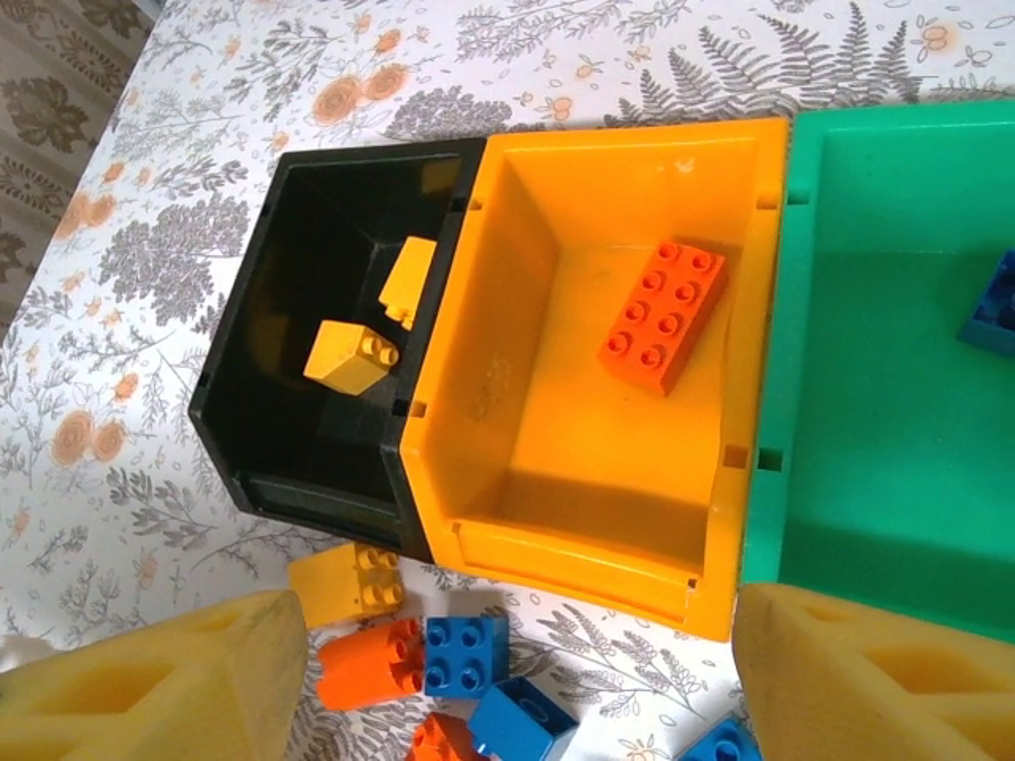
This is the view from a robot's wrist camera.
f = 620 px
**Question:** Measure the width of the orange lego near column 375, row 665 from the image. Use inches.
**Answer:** I'd say 1.2 inches.

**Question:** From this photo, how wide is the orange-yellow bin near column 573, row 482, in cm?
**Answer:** Maybe 11.9 centimetres.

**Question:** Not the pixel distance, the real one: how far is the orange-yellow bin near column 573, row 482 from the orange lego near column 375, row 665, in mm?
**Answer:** Looks like 115 millimetres.

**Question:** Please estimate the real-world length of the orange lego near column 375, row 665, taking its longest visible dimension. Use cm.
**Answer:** I'd guess 4.5 centimetres.

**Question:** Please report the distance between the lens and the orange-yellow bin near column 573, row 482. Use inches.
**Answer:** About 11.0 inches from the camera.

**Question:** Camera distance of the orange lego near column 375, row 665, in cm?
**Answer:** Close to 26.0 centimetres.

